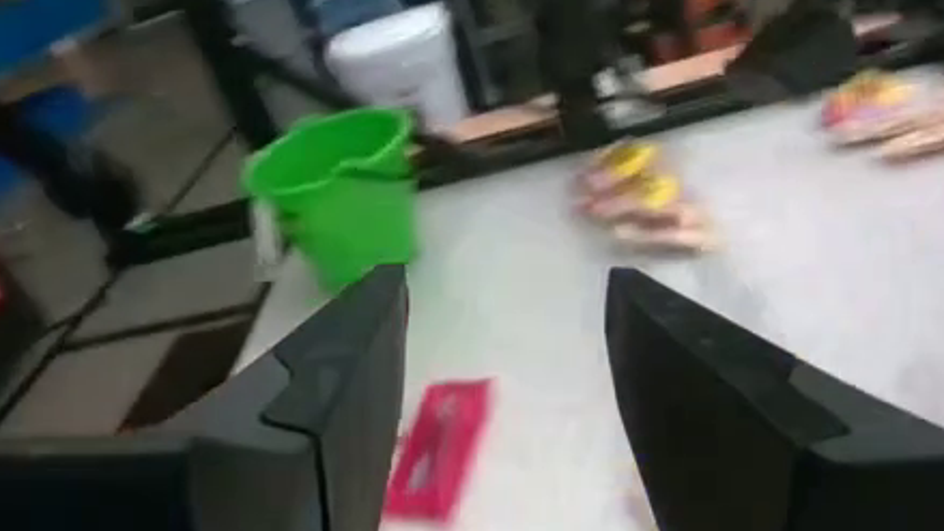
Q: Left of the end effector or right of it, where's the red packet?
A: left
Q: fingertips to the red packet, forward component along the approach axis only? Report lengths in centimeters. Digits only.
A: 25.7
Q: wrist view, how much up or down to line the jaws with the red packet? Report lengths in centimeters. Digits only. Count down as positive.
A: +28.9
